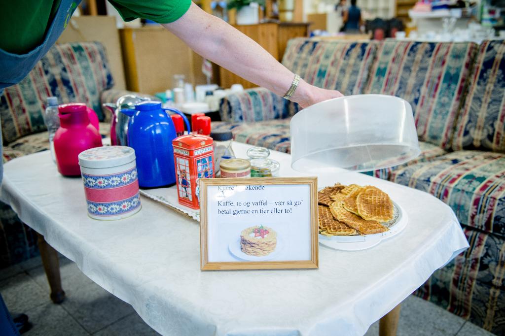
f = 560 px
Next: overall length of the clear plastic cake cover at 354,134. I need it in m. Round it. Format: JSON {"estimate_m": 0.3}
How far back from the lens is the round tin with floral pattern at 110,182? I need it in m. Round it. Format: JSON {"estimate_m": 1.5}
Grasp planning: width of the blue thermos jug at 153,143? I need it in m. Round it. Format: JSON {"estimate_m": 0.2}
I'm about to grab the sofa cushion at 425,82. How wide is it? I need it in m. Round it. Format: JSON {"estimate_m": 0.5}
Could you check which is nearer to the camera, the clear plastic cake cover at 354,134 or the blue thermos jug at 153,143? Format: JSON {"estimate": "clear plastic cake cover"}
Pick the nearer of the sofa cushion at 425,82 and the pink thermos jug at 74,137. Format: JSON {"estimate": "pink thermos jug"}
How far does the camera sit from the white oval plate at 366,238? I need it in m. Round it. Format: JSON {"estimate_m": 1.4}
